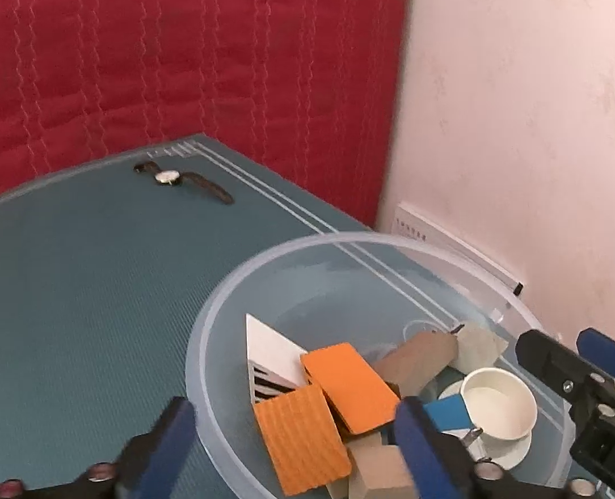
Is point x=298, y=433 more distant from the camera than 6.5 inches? no
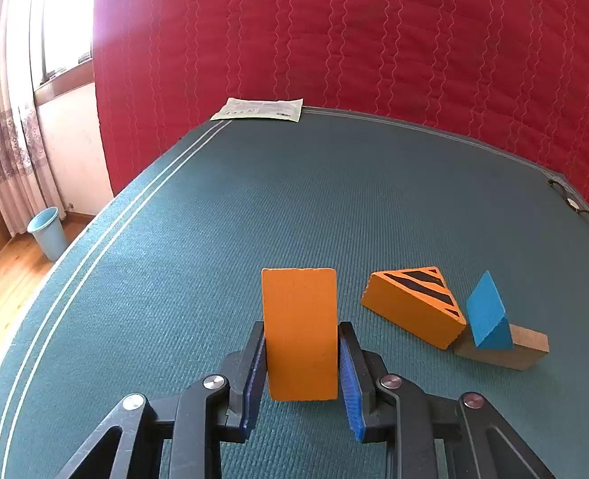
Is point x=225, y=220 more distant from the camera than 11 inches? no
